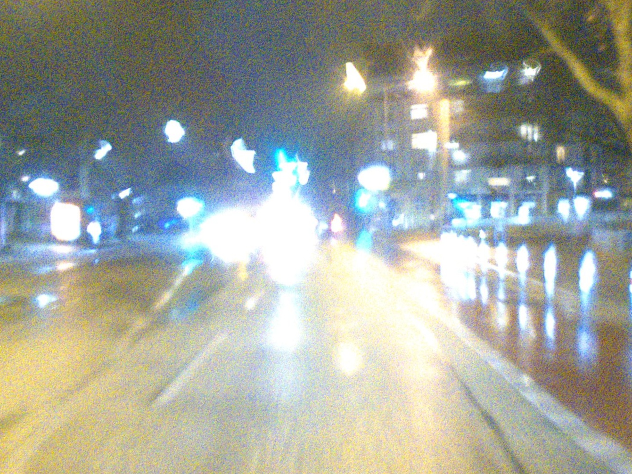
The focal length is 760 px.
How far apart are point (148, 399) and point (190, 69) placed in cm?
4530

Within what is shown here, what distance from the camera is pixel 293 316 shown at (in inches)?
415

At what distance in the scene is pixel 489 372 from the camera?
6913mm

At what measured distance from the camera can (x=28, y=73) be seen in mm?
41650

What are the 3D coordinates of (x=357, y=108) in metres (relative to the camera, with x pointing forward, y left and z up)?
(57.05, -3.12, 9.22)

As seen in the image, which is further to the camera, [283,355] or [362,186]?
[362,186]

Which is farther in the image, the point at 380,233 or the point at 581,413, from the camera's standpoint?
the point at 380,233

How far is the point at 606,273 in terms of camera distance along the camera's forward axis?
12.6 meters

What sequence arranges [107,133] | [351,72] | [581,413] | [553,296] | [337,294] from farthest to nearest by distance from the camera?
[107,133] → [351,72] → [553,296] → [337,294] → [581,413]

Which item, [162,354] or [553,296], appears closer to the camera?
[162,354]

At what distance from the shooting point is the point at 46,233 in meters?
50.1

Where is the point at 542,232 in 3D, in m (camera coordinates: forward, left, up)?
(14.68, -4.43, 0.09)

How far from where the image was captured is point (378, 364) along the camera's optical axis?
7324 millimetres

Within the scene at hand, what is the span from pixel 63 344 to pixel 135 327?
3.68 ft

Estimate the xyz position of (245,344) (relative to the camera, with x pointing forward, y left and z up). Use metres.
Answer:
(8.44, 0.77, -1.12)

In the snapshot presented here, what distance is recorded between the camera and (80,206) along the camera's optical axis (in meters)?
47.6

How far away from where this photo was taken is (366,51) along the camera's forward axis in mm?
25406

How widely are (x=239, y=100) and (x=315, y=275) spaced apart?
156 ft

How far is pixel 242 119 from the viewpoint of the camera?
64.6m

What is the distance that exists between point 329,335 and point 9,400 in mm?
3886

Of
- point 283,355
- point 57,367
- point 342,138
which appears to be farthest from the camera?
point 342,138

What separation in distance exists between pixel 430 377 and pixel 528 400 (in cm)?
104

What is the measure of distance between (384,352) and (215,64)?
45.3m
